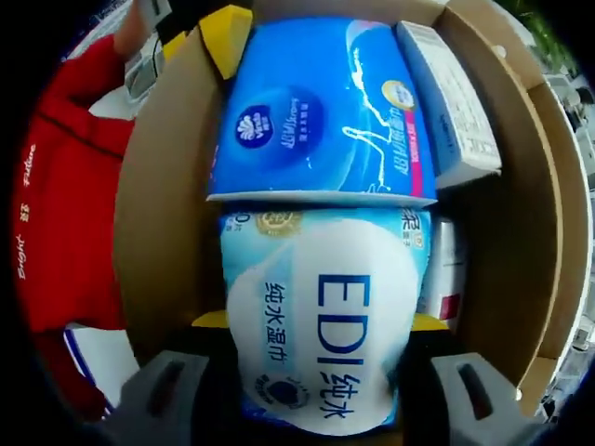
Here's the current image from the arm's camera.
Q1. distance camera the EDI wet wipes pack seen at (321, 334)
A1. 6.1 cm

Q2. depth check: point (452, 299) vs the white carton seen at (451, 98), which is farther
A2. point (452, 299)

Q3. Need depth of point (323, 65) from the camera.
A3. 6.9 cm

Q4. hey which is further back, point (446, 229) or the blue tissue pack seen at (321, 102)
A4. point (446, 229)

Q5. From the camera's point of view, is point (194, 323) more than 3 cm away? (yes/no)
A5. yes

